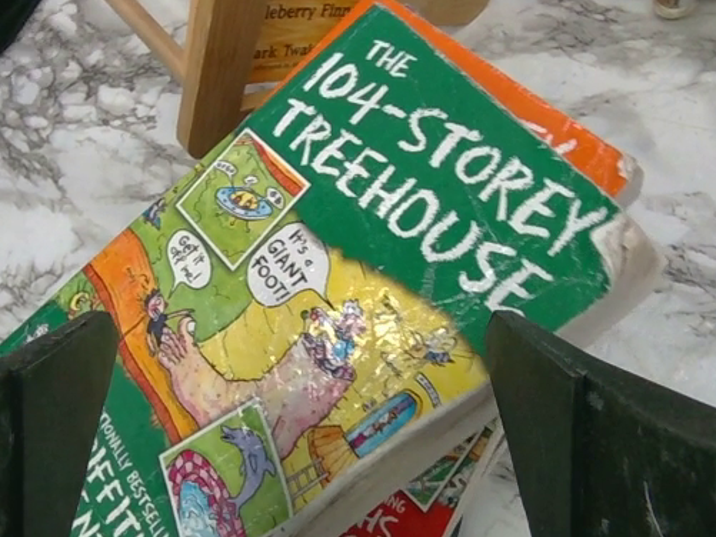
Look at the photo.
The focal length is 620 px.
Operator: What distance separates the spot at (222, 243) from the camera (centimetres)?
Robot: 20.4
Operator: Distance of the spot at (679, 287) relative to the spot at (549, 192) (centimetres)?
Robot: 22.5
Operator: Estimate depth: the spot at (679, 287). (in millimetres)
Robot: 345
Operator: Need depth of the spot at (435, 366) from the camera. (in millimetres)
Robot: 159
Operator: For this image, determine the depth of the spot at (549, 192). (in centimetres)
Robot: 16.0
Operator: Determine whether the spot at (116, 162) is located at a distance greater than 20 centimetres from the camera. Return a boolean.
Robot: True
